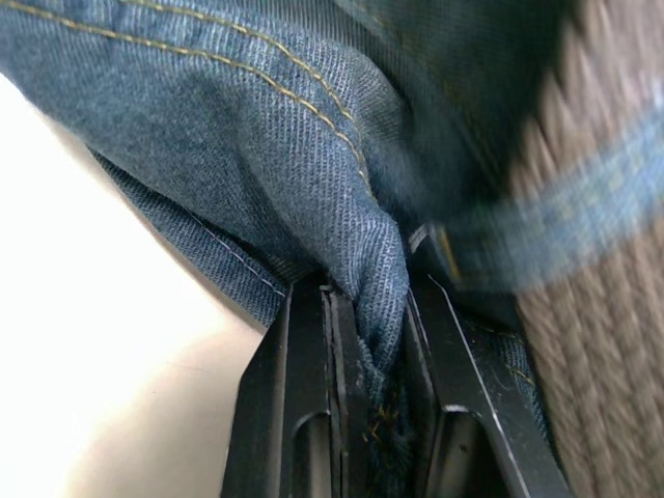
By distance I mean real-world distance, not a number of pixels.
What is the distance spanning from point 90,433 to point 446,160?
100 millimetres

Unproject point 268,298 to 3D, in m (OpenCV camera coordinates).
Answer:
(-0.015, 0.012, 0.097)

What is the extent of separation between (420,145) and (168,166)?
0.167 ft

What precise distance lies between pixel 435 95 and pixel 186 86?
0.05m

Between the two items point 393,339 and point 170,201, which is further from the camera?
point 170,201

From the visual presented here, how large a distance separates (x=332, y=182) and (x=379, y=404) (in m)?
0.04

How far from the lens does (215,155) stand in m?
0.08

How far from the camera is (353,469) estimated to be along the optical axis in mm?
61

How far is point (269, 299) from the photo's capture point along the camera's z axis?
0.10 m

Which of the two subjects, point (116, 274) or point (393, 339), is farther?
point (116, 274)

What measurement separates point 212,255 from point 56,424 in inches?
2.07

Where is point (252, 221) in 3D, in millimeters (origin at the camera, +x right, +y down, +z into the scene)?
(-17, -5, 87)

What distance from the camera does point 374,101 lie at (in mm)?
84

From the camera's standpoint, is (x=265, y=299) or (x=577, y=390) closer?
(x=577, y=390)

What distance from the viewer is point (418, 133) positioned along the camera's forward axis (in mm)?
83

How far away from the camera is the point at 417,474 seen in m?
0.07

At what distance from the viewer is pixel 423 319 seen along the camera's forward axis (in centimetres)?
6.7

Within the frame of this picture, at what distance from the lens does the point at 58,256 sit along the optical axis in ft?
0.31

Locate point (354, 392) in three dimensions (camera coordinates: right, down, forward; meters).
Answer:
(0.003, 0.022, 0.060)

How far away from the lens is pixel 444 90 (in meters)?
0.08

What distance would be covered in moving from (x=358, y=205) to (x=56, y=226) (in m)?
0.07
